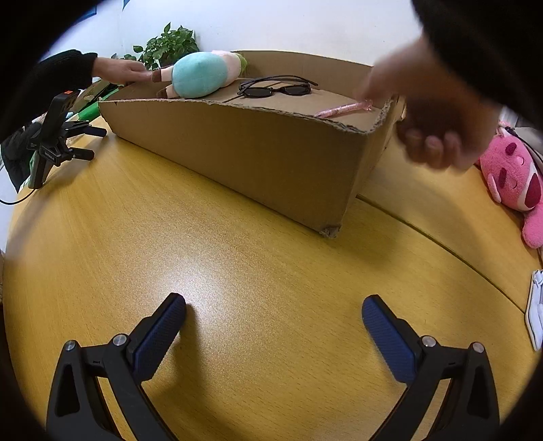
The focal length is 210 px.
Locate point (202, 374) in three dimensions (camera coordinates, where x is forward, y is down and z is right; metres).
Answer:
(0.088, 0.074, -0.038)

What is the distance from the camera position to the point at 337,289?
11.8 cm

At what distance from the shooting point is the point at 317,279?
4.80 inches

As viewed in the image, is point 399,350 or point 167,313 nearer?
point 399,350

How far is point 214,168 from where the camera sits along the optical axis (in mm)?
153

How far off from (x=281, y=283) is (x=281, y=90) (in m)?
0.339

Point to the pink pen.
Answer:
(343,109)

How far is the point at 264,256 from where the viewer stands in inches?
5.18

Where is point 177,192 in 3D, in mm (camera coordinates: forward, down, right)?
(169, -38, -85)

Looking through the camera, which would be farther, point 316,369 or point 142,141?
point 142,141

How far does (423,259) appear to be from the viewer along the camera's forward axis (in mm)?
128

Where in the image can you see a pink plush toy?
(516, 176)

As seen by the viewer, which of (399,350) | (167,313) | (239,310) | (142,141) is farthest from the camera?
(142,141)

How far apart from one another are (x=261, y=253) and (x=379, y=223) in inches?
3.70

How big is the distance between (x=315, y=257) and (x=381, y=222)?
6.5 centimetres

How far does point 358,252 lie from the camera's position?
133mm

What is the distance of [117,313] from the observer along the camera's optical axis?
104mm

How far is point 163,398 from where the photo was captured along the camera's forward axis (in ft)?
0.250

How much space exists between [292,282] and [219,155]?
0.098 meters
